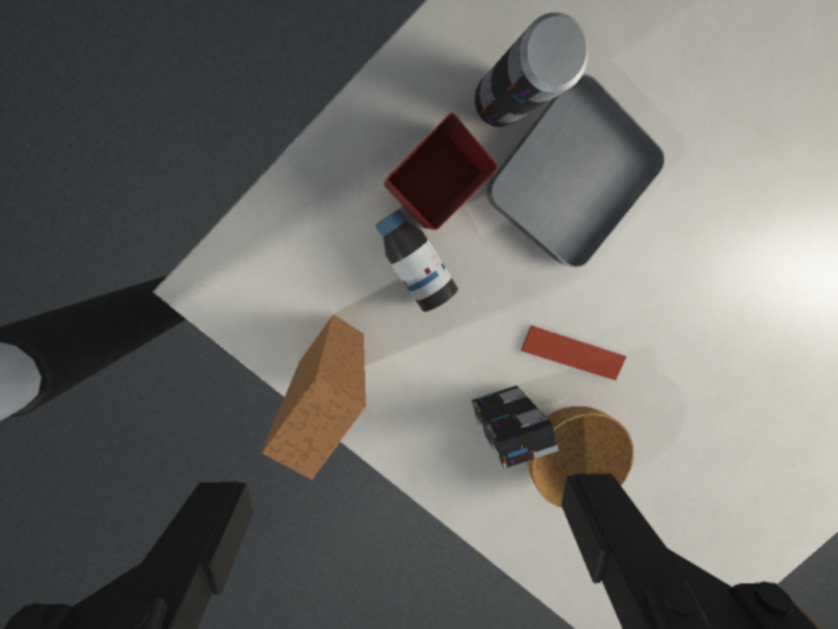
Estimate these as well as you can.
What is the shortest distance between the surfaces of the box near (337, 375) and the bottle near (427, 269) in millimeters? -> 69
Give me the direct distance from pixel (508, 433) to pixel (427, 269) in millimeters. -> 184
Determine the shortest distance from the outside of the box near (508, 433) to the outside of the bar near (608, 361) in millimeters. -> 42
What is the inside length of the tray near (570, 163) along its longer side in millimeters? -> 153
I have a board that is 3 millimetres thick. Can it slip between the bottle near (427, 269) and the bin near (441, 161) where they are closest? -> yep
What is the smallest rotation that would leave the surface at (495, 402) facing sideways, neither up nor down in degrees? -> 0
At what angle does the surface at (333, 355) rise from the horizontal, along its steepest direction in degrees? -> 90
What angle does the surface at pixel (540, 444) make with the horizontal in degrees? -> 0
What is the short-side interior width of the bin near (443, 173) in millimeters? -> 63
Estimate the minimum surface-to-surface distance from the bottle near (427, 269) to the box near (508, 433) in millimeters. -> 134
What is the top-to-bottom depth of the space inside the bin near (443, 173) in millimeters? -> 58
